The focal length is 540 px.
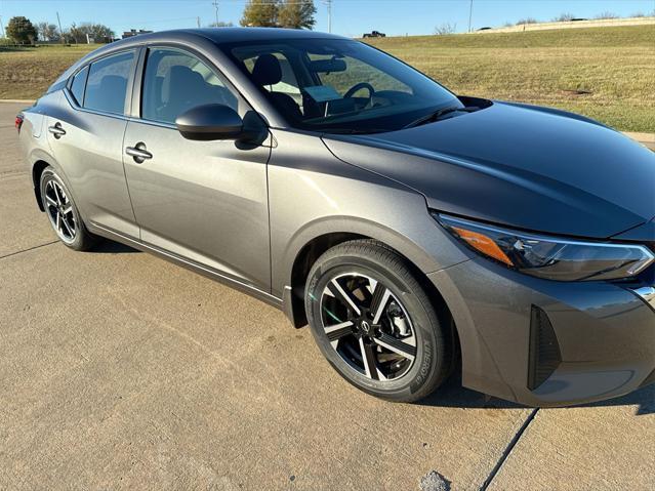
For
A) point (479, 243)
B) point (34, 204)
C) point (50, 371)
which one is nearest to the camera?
point (479, 243)

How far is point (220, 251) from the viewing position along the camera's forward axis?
9.57ft

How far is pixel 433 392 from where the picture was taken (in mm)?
2368

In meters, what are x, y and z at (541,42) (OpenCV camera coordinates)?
(19.09, -18.08, 47.80)

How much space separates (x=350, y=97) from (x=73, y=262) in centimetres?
252

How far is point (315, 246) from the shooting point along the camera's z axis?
2.55 m

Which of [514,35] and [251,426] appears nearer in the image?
[251,426]

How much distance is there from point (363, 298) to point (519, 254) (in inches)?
29.8

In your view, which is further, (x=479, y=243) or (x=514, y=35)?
(x=514, y=35)

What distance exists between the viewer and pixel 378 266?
2219mm

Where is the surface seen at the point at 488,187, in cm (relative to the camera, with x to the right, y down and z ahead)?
(62, -22, 206)

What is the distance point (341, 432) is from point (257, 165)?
4.20 ft

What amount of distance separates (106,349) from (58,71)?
28023mm

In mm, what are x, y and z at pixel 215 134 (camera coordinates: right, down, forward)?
(-526, -521, 2523)

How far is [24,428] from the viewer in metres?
2.37

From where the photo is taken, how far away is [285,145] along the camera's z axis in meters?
2.51

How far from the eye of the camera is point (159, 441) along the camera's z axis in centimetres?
228

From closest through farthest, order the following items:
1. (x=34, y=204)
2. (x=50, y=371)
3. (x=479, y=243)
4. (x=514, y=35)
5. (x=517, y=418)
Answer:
(x=479, y=243)
(x=517, y=418)
(x=50, y=371)
(x=34, y=204)
(x=514, y=35)

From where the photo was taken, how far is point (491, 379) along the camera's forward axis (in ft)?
6.87

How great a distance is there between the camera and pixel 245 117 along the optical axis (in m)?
2.62

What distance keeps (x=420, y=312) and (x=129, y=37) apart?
2.79 meters

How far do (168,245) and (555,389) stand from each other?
89.6 inches
